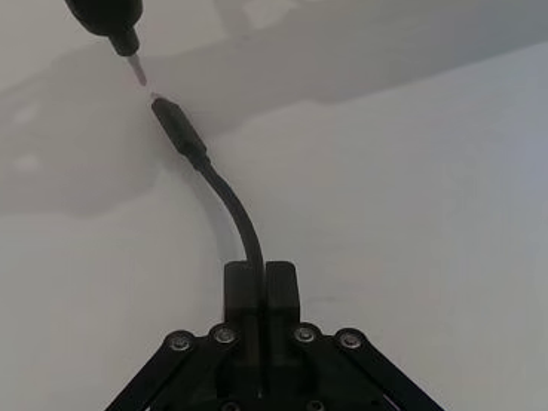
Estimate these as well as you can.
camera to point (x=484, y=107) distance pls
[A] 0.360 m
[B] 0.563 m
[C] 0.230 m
C
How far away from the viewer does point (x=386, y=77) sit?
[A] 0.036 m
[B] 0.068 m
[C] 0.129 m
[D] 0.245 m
D
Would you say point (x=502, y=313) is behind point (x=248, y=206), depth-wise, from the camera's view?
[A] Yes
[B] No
B
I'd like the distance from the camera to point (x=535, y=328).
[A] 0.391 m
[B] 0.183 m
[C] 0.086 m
B
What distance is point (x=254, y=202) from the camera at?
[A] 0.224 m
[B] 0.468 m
A
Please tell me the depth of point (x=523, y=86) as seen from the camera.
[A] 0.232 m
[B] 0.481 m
A
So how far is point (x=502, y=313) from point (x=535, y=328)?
0.010 m
